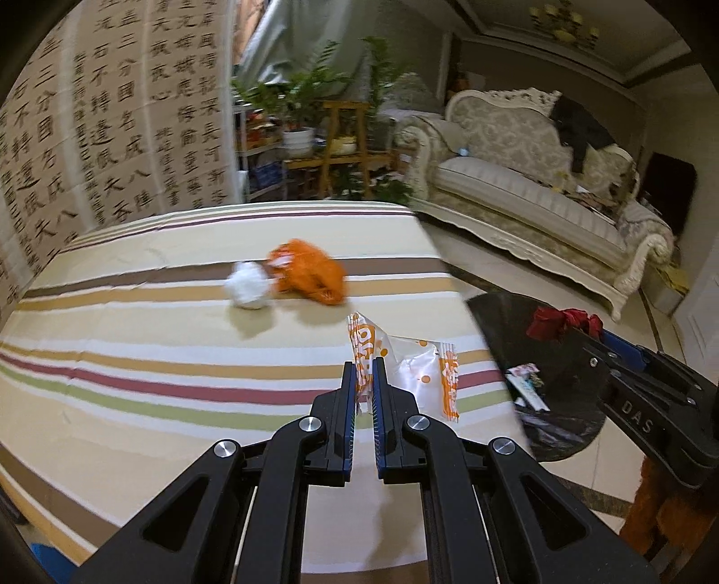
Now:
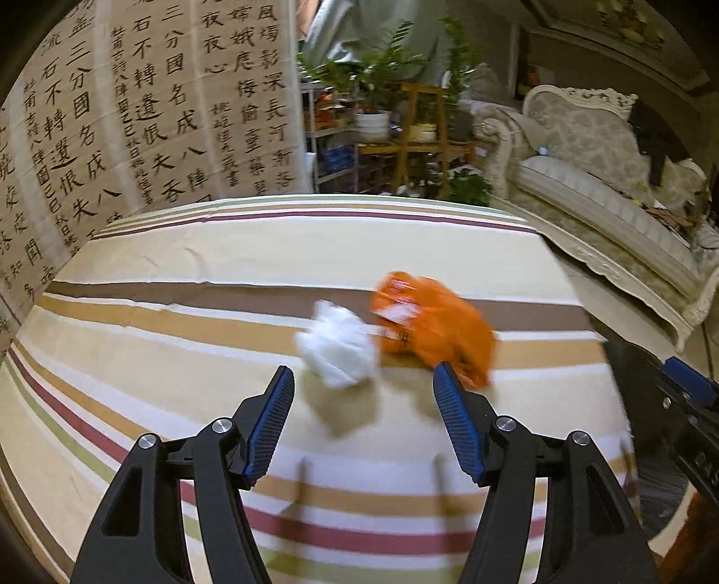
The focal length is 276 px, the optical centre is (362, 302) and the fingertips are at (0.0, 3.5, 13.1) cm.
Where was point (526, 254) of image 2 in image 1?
[396, 228]
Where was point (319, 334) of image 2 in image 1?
[235, 276]
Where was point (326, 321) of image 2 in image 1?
[240, 270]
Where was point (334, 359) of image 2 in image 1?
[243, 287]
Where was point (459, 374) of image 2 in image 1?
[321, 293]
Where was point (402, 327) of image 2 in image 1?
[284, 269]
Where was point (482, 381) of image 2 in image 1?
[338, 298]
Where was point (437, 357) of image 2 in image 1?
[304, 283]
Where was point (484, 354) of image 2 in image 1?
[338, 282]
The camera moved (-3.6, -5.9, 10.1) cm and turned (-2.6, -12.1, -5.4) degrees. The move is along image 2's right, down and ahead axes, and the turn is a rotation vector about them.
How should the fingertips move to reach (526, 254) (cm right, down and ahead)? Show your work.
In image 1: (396, 228)
Lens distortion: too large to triangulate
Depth by eye: about 24.9 cm
Right of the camera: about 17.2 cm
Down from the camera: about -5.0 cm
From the fingertips = (right, down, depth) - fingertips = (17.2, -5.0, 24.9) - (0.0, 3.5, 13.1) = (17.2, -8.5, 11.8) cm
Between the fingers? no
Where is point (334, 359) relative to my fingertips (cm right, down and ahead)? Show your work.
In image 1: (243, 287)
Lens distortion: small
Without the rotation = (243, 287) rotated by (2.6, 12.1, 5.4) degrees = (309, 268)
Parallax in y = 268 - 359 = -91 px
Pixels from centre = 268 - 302 = -34 px
Depth = (focal length * move down - pixels from centre * move ahead) / parallax = (276 * (-5.9) - (-34) * 10.1) / (-91) = (-1628.4 - (-343.4)) / (-91) = -1285 / (-91) = 14.1 cm
Right of the camera = (x - centre x) * depth / focal length = (334 - 362) * 14.1 / 276 = -1.4 cm
Down from the camera = (y - centre y) * depth / focal length = (359 - 302) * 14.1 / 276 = 2.9 cm
From the fingertips = (right, down, depth) - fingertips = (-1.4, 2.9, 14.1) - (0.0, 3.5, 13.1) = (-1.4, -0.6, 1.0) cm
Between the fingers? maybe
